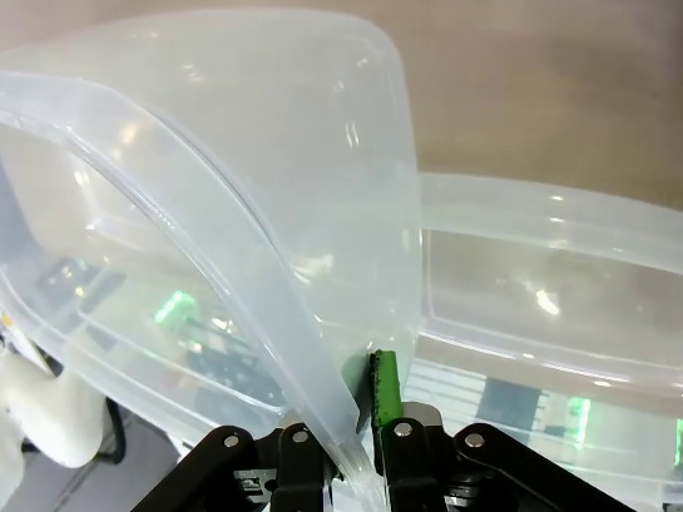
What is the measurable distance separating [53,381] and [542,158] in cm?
71.9

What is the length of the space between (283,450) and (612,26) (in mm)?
262

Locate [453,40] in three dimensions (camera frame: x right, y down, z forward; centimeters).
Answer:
(6.7, -13.3, 25.2)

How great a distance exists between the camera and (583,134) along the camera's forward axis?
24.5 cm

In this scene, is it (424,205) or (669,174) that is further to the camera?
(424,205)

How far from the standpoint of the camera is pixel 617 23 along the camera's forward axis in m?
0.198

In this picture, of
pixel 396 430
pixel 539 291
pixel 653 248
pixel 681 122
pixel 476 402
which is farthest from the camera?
pixel 476 402

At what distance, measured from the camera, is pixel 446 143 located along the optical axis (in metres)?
0.293

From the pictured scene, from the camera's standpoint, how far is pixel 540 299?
0.325 meters

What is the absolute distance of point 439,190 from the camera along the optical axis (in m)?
0.311

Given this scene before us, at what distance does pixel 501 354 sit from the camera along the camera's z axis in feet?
1.228

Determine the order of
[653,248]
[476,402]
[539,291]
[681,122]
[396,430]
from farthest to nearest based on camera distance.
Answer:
1. [476,402]
2. [539,291]
3. [653,248]
4. [681,122]
5. [396,430]

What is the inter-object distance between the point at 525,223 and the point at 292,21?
209 millimetres

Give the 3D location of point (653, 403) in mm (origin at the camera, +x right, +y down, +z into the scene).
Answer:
(278, 129, 323)

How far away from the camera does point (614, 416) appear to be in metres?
0.347

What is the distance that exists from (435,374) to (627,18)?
0.347 metres

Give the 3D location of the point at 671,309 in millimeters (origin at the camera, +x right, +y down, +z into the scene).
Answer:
(244, 37, 273)

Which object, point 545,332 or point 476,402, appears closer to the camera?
point 545,332

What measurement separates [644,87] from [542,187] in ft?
0.319

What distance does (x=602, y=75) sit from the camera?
8.66 inches

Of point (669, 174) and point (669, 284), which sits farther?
point (669, 284)

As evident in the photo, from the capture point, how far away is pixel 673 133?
0.214 m

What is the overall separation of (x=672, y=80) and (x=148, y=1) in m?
0.395
